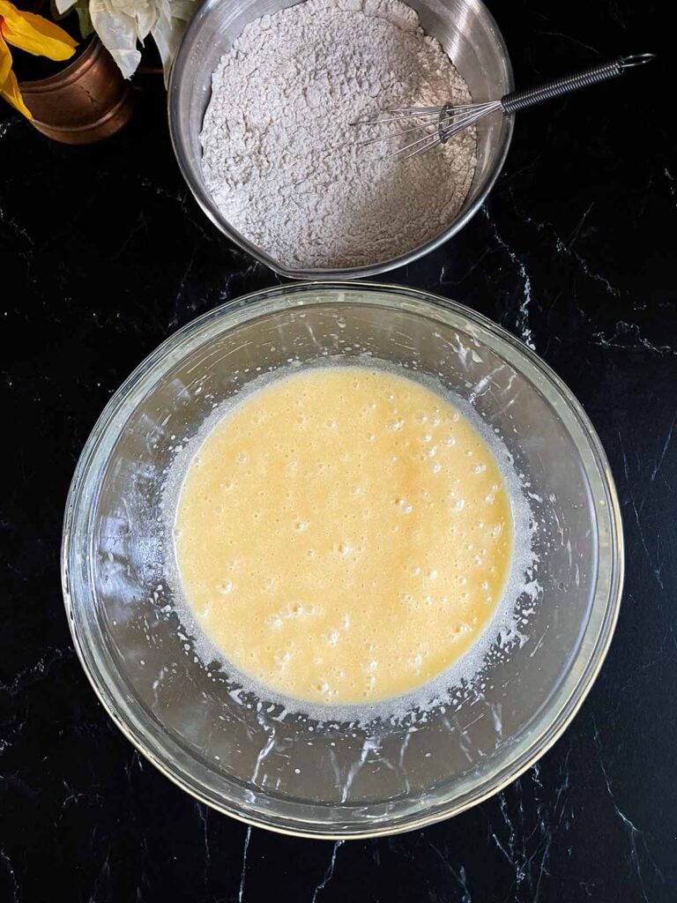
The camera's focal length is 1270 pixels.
The camera is separated from the whisk handle by 608 mm.
The distance separating the wire whisk near (475, 113) and the point at (504, 617) is roughly 261 mm.
By my estimate, the glass bowl rim is 641 mm from the camera.
